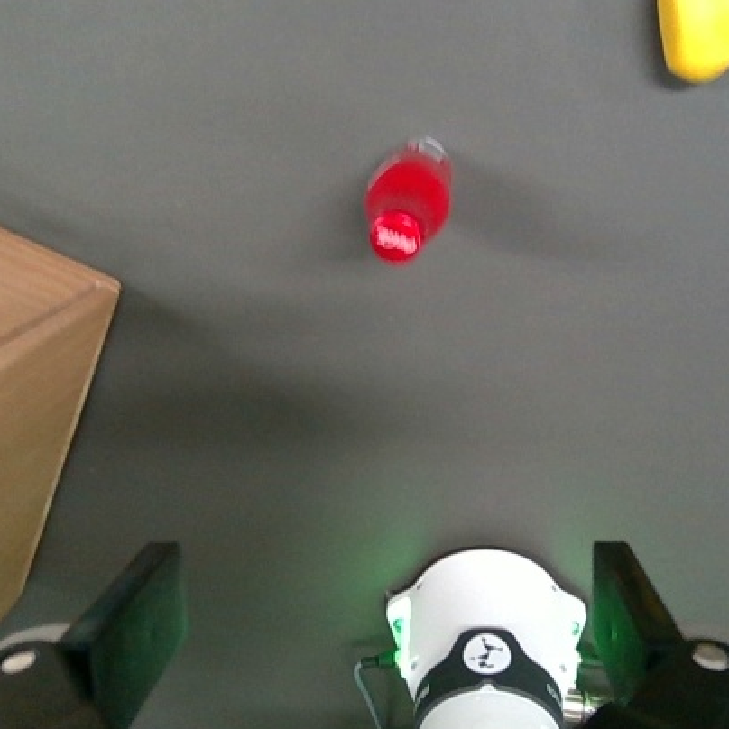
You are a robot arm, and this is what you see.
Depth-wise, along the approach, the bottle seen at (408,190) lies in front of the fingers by 24.8cm.
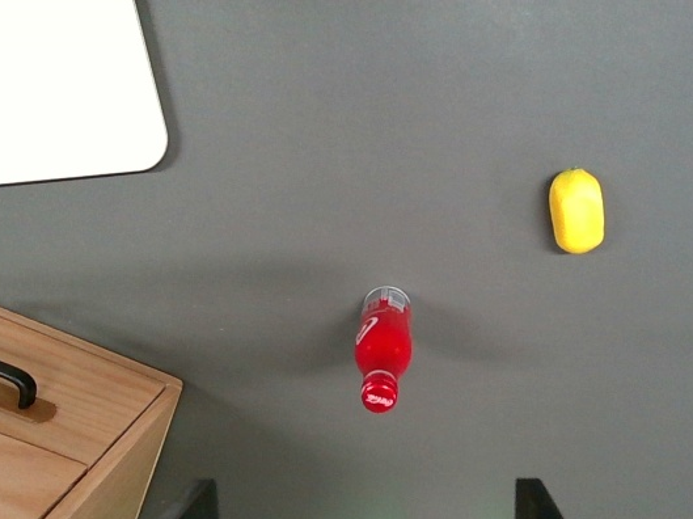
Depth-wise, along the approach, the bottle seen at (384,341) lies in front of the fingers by 28.3cm.
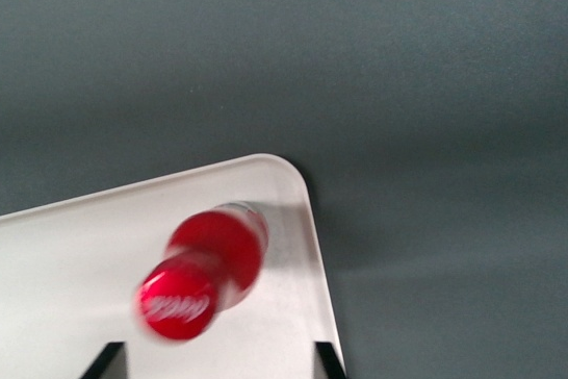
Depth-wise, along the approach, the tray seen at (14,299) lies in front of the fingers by 17.8cm.
